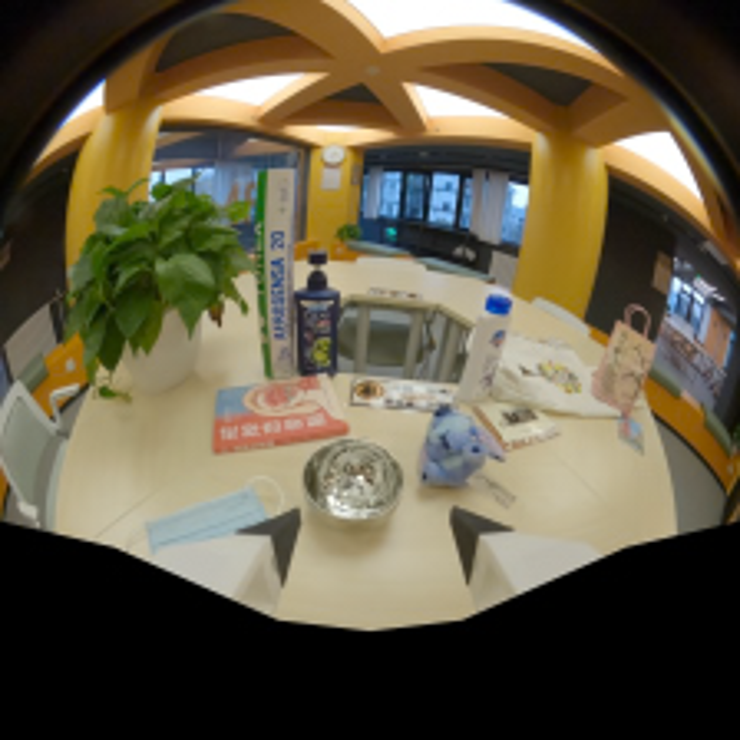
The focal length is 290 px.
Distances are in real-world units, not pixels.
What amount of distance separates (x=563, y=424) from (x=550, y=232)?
8.415 feet

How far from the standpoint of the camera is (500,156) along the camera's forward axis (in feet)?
9.50

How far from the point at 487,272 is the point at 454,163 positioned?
6.938ft

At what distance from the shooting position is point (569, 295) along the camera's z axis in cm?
222.4

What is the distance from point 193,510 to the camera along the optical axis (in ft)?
0.93

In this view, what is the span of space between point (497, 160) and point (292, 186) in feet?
14.76

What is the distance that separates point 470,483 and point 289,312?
0.41 m

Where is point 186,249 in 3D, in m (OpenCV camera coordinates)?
(-0.264, -0.177, 0.325)

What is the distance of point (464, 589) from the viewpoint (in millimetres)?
236

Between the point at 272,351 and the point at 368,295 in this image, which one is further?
the point at 368,295

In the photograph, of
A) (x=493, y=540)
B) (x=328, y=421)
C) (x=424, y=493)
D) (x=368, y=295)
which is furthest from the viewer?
(x=368, y=295)

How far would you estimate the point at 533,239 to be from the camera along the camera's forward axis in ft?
7.49

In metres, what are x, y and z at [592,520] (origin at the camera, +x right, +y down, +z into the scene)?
(0.342, 0.228, 0.292)

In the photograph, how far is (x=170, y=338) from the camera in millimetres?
414

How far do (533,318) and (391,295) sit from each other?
604 millimetres

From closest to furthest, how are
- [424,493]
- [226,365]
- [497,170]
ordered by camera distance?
[424,493] → [226,365] → [497,170]

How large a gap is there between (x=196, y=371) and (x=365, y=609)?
1.789 ft

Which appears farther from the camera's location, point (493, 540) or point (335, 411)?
point (335, 411)

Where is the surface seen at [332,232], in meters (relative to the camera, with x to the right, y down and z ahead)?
(-0.651, -2.376, 4.500)

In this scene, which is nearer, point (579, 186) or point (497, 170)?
point (579, 186)

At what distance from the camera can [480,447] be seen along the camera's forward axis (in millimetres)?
324

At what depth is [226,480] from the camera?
335 mm

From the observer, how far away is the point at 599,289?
2322mm
